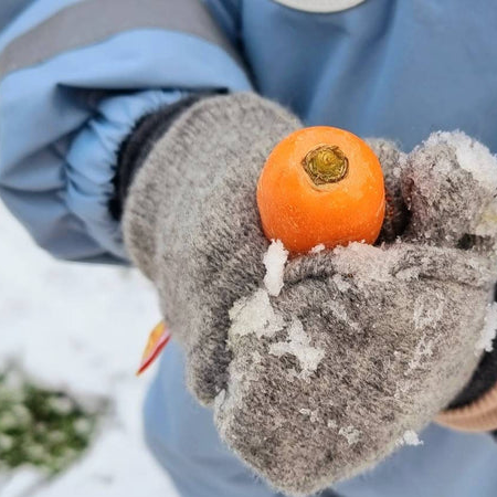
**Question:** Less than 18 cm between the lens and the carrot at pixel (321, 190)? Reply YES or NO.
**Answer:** NO.

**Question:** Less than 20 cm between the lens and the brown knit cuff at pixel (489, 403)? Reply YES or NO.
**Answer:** NO.

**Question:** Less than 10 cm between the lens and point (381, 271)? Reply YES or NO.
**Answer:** NO.

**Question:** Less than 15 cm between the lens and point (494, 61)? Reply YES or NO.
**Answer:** NO.

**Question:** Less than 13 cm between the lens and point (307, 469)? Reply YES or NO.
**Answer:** NO.

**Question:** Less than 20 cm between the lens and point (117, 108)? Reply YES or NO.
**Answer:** NO.

